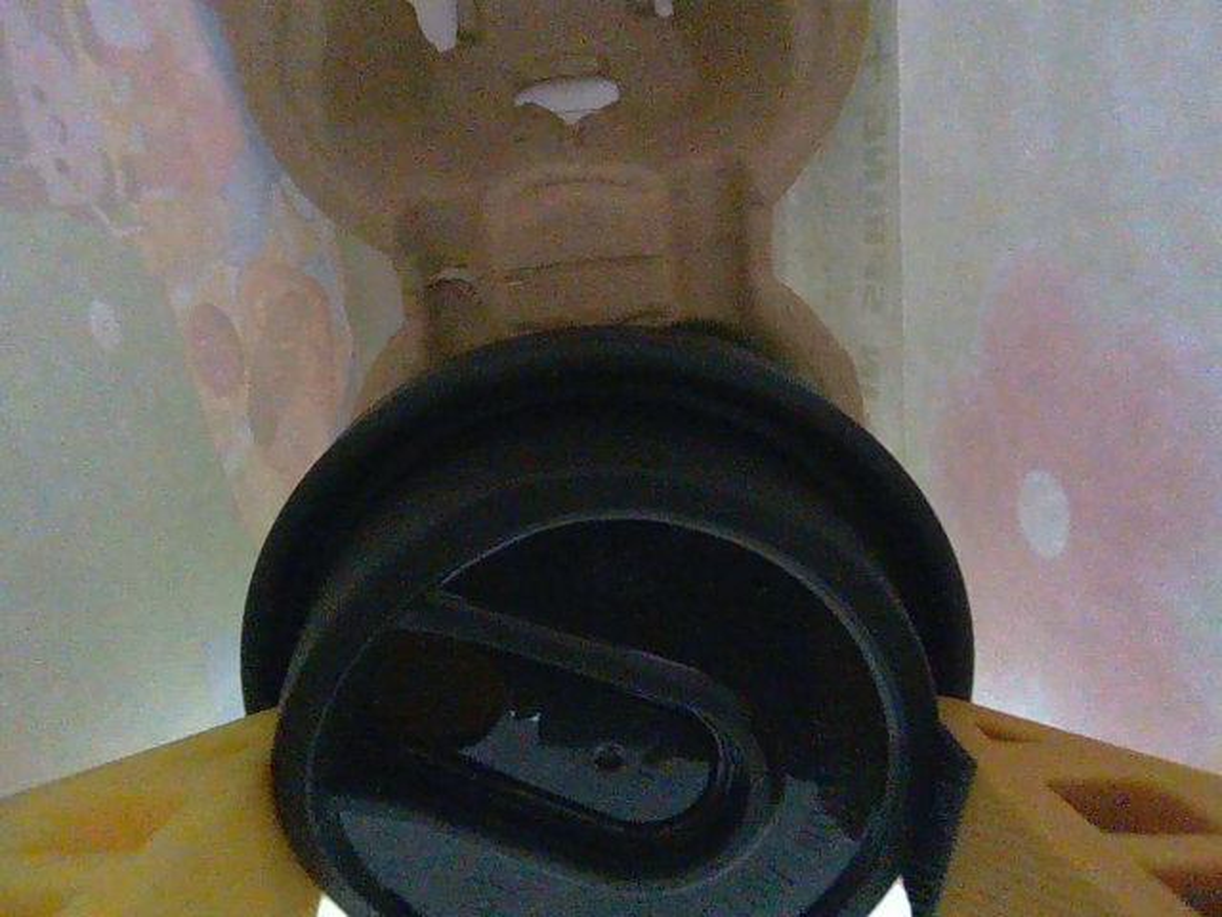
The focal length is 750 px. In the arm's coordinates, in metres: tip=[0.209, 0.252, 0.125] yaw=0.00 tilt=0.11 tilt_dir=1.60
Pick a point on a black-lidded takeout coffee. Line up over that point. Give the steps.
Black-lidded takeout coffee: at (602, 640)
Spot straight below the gripper: (614, 744)
Offset right in the picture ≈ -0.001 m
Offset up in the picture ≈ 0.023 m
Picture right, in the arm's axes = (cos(yaw), sin(yaw)) = (cos(0.00), sin(0.00)) = (1.000, 0.000)
Picture up, in the arm's axes = (-sin(yaw), cos(yaw)) = (0.000, 1.000)
Move = offset right × picture right + offset up × picture up = -0.001 × (1.000, 0.000) + 0.023 × (0.000, 1.000) = (-0.001, 0.023) m
Target = tip + move = (0.209, 0.252) + (-0.001, 0.023) = (0.208, 0.275) m
Distance to move = √((-0.001)² + 0.023²) = 0.023 m
Lined up already (within 0.02 m)? 0.023 ≥ 0.02, so no
